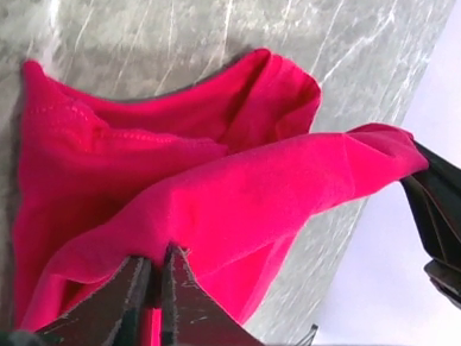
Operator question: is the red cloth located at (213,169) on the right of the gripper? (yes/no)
yes
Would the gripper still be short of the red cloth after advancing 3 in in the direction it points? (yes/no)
no
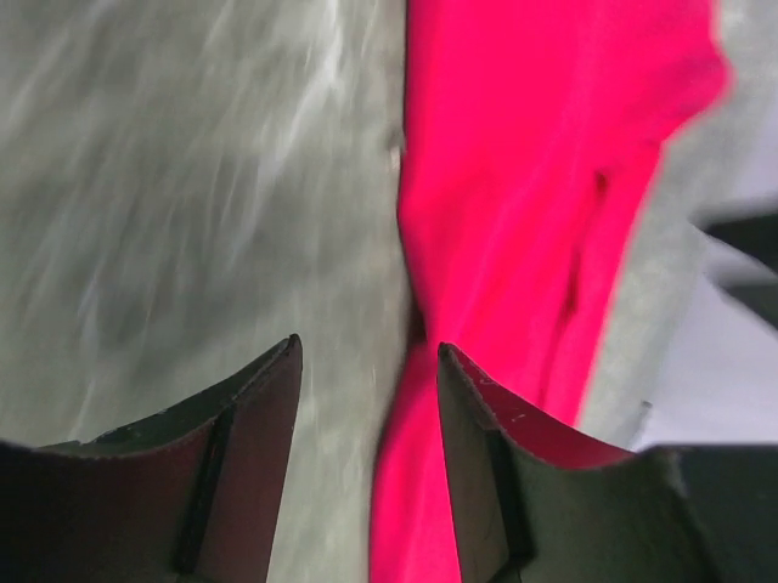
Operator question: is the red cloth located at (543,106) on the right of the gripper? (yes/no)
yes
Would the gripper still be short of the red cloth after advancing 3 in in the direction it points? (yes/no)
yes
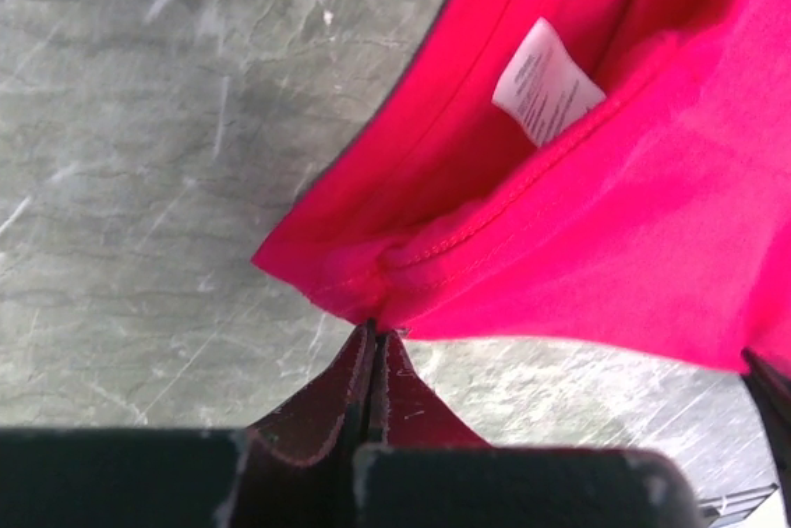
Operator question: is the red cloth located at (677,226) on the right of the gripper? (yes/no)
yes
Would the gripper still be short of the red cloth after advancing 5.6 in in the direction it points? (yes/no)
no
